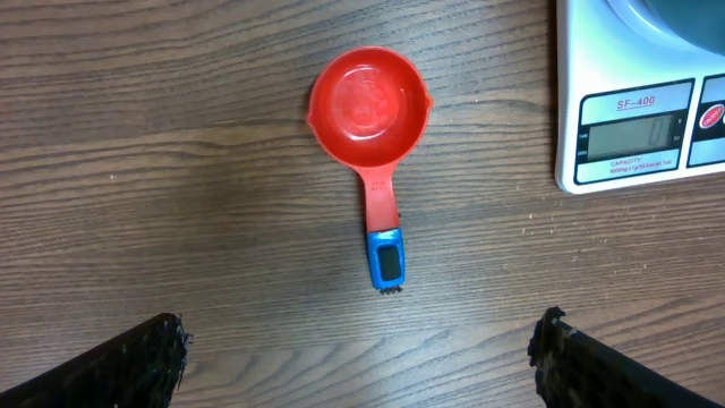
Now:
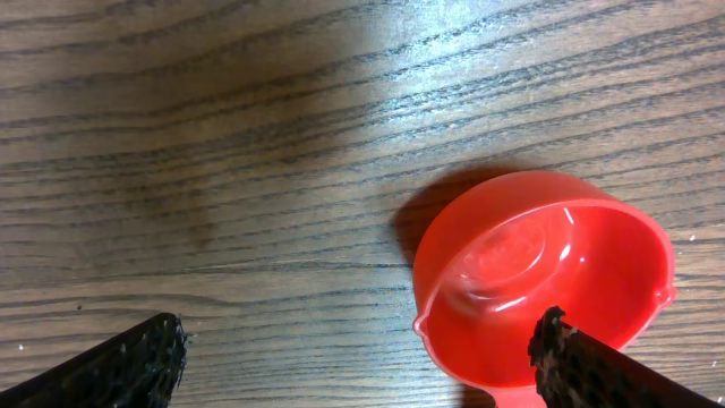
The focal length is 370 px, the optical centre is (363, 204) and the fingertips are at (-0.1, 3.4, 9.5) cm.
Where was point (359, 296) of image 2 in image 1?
[293, 140]
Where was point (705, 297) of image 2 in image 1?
[496, 139]
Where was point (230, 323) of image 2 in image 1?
[223, 159]
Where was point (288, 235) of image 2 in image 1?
[251, 103]
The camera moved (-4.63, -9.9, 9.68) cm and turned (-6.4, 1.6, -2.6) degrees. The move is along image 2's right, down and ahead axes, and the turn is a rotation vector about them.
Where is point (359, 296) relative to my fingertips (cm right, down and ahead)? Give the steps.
In image 1: (293, 140)
Lens distortion: small
Without the rotation = (293, 140) rotated by (6.4, -1.6, 2.6) degrees = (284, 92)
Disparity in y = 92 - 296 = -204 px
Pixels from centre = 92 - 204 = -112 px
Depth = (focal length * move down - pixels from centre * move ahead) / disparity = (370 * (-9.9) - (-112) * 9.68) / (-204) = (-3663 - (-1084.16)) / (-204) = -2578.84 / (-204) = 12.6 cm
Right of the camera = (x - centre x) * depth / focal length = (359 - 363) * 12.6 / 370 = -0.1 cm
Down from the camera = (y - centre y) * depth / focal length = (296 - 204) * 12.6 / 370 = 3.1 cm
Offset = (right, down, depth) - fingertips = (-0.1, 3.1, 12.6) - (-0.1, 3.4, 9.5) = (0.0, -0.3, 3.1) cm
Between the fingers? no
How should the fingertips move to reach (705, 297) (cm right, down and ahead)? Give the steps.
In image 1: (496, 139)
Lens distortion: small
Without the rotation = (496, 139) rotated by (6.4, -1.6, 2.6) degrees = (491, 102)
Disparity in x = 491 - 705 = -214 px
Pixels from centre = 491 - 363 = 128 px
Depth = (focal length * move right - pixels from centre * move ahead) / disparity = (370 * (-4.63) - 128 * 9.68) / (-214) = (-1713.1 - 1239.04) / (-214) = -2952.14 / (-214) = 13.8 cm
Right of the camera = (x - centre x) * depth / focal length = (705 - 363) * 13.8 / 370 = 12.8 cm
Down from the camera = (y - centre y) * depth / focal length = (297 - 204) * 13.8 / 370 = 3.5 cm
Offset = (right, down, depth) - fingertips = (12.8, 3.5, 13.8) - (-0.1, 3.4, 9.5) = (12.9, 0.1, 4.3) cm
Between the fingers? no
